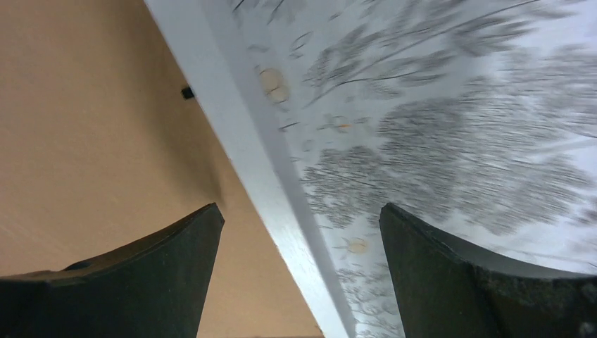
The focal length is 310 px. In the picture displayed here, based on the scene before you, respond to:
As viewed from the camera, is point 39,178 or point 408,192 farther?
point 39,178

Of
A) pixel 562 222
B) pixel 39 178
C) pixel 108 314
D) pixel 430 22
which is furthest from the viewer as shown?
pixel 39 178

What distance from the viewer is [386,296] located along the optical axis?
9.02 inches

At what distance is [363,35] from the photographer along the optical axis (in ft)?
0.392

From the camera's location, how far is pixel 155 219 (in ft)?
0.653

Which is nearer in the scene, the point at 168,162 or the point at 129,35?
the point at 129,35

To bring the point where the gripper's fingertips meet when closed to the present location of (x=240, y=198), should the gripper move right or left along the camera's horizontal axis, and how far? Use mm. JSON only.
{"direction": "left", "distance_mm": 35}

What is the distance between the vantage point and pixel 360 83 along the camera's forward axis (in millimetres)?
131

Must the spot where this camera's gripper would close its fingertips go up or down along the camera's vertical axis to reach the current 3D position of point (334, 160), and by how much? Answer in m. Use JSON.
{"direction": "up", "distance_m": 0.024}

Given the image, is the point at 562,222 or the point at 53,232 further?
the point at 53,232

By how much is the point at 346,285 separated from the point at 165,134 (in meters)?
0.163

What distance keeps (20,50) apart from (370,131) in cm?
16.1

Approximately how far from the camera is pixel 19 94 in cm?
14.9

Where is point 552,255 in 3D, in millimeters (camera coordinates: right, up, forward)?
(153, -51, 184)

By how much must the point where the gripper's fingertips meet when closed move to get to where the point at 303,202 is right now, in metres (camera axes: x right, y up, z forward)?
(0.002, 0.001, 0.027)

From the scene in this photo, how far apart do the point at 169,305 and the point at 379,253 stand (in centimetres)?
14.1

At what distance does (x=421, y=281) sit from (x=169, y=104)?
0.131 metres

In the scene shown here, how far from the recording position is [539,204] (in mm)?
161

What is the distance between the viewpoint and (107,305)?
64 millimetres

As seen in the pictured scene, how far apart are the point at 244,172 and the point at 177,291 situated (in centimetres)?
7.4

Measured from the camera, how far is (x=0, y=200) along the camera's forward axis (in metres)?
0.206

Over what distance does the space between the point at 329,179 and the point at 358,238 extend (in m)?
0.051

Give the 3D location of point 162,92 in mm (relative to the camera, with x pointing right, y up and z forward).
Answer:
(-65, 37, 141)

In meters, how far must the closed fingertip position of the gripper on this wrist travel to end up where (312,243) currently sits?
0.051

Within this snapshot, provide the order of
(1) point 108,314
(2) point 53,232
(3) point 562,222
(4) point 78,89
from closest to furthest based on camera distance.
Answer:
(1) point 108,314 < (4) point 78,89 < (3) point 562,222 < (2) point 53,232

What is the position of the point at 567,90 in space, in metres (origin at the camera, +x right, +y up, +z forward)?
(0.109, 0.034, 0.124)

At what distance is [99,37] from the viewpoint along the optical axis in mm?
127
